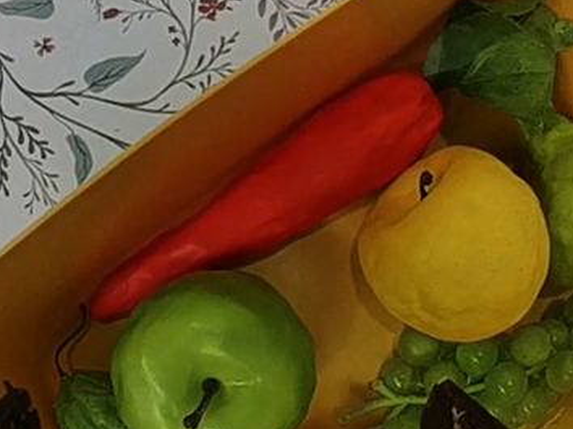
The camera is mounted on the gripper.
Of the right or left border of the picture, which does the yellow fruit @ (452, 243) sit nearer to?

Right.

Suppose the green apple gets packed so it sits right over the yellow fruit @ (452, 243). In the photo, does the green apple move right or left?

Right.

